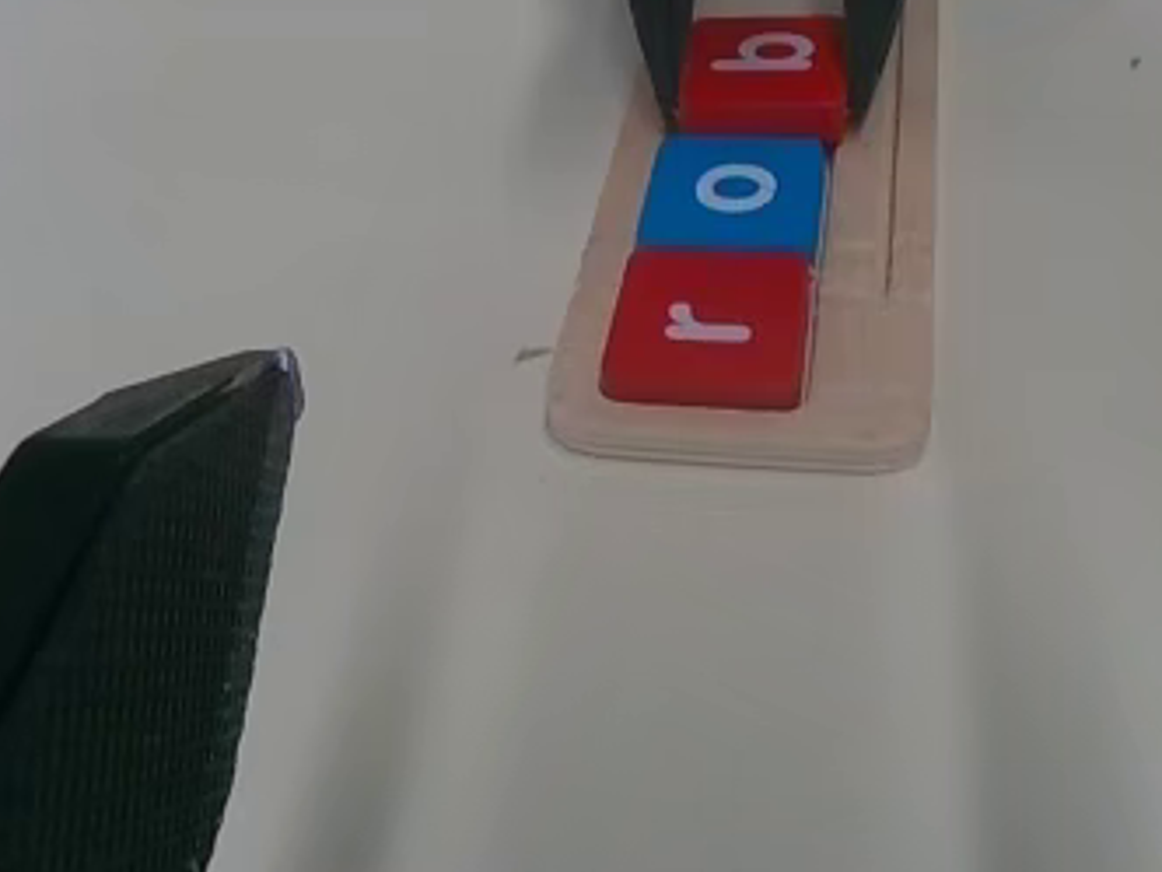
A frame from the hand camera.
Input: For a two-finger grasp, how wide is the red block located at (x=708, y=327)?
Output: Roughly 3.1 cm.
